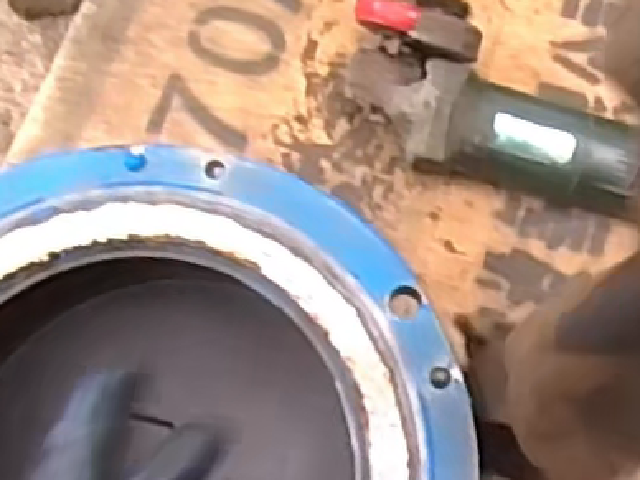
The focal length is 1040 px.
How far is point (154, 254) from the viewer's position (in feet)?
1.92

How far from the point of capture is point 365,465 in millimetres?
536

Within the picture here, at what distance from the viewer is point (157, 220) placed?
22.74 inches

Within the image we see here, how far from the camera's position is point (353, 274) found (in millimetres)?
564

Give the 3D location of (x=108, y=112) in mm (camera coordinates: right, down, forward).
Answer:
(-150, -92, 750)

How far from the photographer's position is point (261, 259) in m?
0.57

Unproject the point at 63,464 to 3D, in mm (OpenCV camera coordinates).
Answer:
(-72, 63, 307)

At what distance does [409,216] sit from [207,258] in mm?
195

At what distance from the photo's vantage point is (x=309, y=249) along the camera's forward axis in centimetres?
56.9

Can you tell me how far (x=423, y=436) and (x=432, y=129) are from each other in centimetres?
21.7

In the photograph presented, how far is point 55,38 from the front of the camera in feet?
2.60

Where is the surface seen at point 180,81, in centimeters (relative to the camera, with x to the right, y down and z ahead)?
(-10.1, -11.6, 75.9)

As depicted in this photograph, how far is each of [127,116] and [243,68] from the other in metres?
0.09

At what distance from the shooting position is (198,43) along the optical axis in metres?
0.77

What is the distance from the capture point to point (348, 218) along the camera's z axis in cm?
57.3
